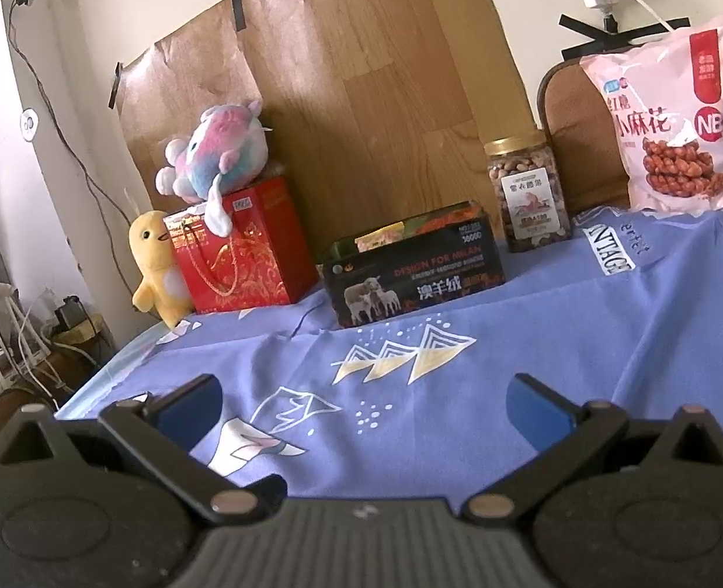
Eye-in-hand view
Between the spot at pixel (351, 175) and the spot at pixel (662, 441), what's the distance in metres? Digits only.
0.662

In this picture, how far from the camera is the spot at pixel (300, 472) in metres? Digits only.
0.292

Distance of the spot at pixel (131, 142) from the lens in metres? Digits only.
0.774

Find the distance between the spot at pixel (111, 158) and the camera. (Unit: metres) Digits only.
0.806

